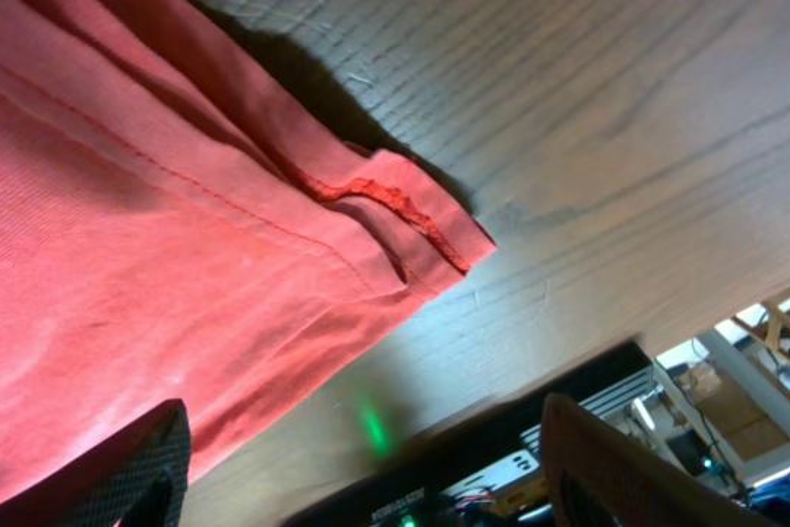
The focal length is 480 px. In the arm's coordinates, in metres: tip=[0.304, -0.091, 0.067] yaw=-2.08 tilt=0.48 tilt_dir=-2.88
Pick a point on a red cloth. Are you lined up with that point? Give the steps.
Red cloth: pixel (163, 249)
Spot straight below the gripper: (278, 214)
Error right in the image ≈ -0.037 m
Error up in the image ≈ -0.008 m
Image right, in the arm's axes = (cos(yaw), sin(yaw)) = (cos(-2.08), sin(-2.08)) = (-0.487, -0.873)
Image up, in the arm's axes = (-sin(yaw), cos(yaw)) = (0.873, -0.487)
Move = error right × image right + error up × image up = -0.037 × (-0.487, -0.873) + (-0.008) × (0.873, -0.487) = (0.011, 0.036) m
Goal = tip + move = (0.304, -0.091) + (0.011, 0.036) = (0.315, -0.055) m
Length of the move = √(0.011² + 0.036²) = 0.038 m
Lined up (within 0.02 m)? 0.038 ≥ 0.02, so no
